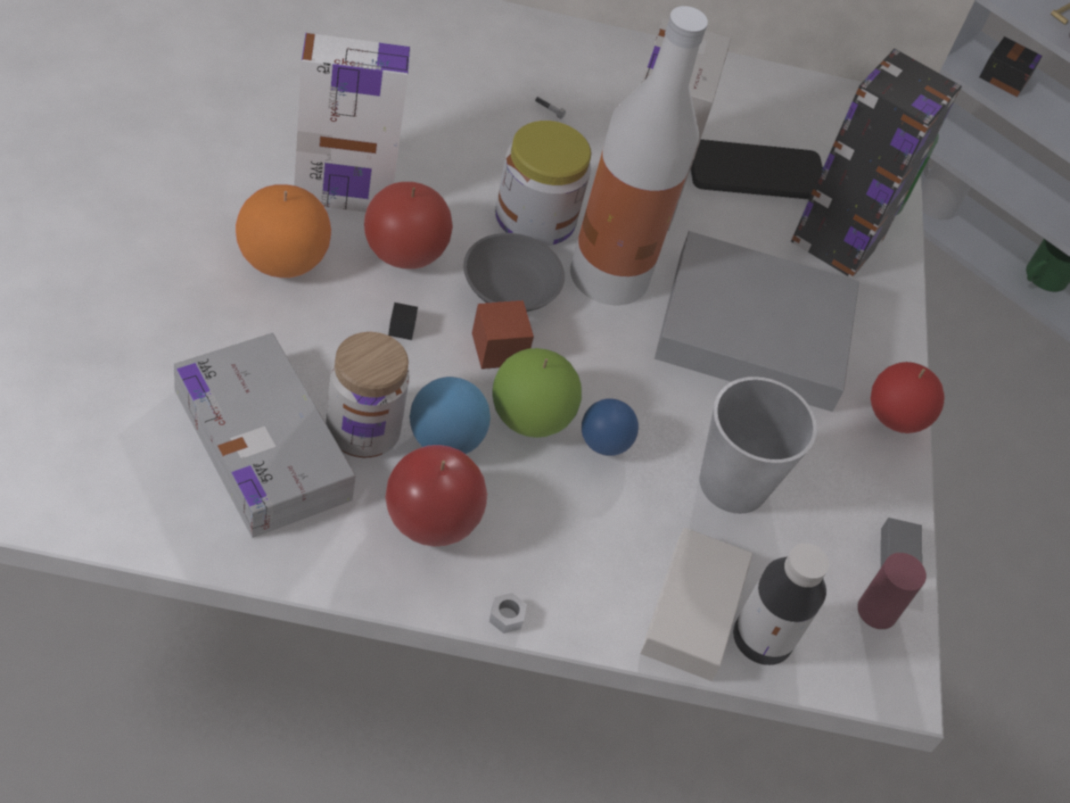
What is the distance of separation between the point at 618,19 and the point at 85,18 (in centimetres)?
55.6

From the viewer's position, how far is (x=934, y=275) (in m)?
2.720

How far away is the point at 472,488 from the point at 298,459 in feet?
0.464

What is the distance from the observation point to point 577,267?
1377 millimetres

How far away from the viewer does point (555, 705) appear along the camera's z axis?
207.4 centimetres

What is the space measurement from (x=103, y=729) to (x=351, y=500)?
915mm

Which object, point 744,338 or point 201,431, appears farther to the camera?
point 744,338

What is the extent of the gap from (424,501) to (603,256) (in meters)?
0.320

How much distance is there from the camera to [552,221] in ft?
4.531

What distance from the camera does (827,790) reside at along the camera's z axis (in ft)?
6.780

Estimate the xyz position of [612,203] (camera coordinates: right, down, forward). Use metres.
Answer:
(0.067, -0.170, 1.291)

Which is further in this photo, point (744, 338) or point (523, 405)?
point (744, 338)

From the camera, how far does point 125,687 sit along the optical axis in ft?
6.511

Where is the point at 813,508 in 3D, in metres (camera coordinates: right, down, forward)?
(0.239, 0.091, 1.282)

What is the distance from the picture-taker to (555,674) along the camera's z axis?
1.173 meters

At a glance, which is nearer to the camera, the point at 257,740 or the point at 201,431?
the point at 201,431

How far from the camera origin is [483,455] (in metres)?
1.257
